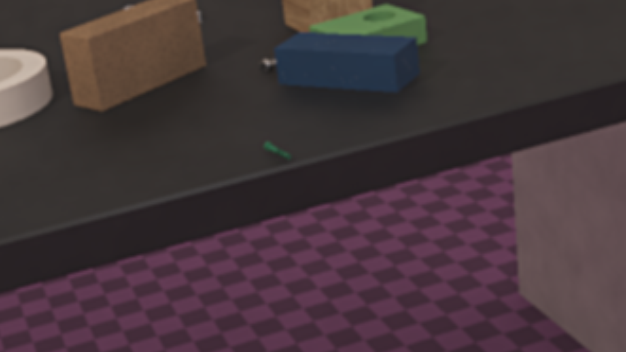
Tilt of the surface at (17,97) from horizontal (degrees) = 89
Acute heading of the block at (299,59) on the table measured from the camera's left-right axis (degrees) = 28
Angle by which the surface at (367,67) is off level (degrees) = 90
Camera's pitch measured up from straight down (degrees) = 66
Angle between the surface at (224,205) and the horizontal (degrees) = 90
